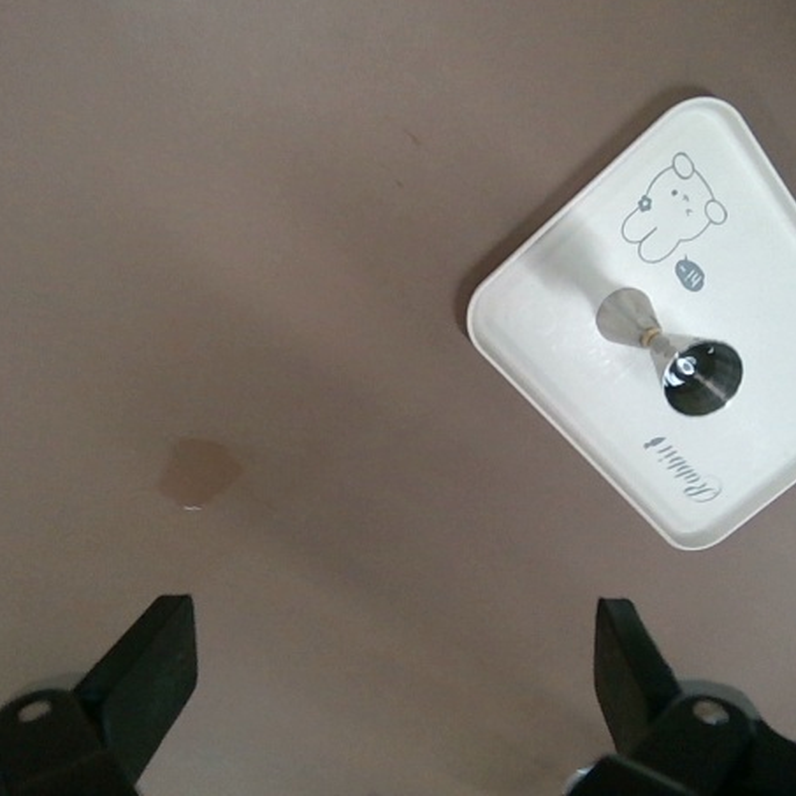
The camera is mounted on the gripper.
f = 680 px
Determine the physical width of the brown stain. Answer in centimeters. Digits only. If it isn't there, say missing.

4.7

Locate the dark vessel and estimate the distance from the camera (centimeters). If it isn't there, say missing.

(694, 375), 37.6 cm

